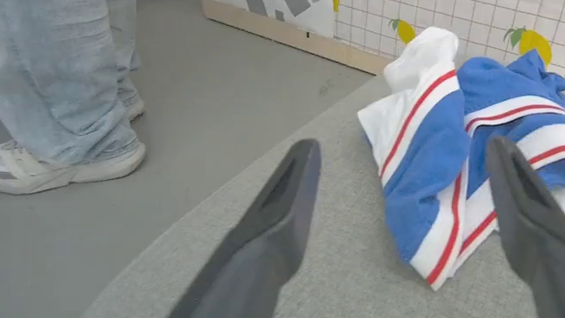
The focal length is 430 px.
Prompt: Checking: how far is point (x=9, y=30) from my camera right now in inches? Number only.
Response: 26.1

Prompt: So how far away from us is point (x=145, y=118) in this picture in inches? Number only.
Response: 41.3

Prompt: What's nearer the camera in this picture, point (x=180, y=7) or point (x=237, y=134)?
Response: point (x=237, y=134)

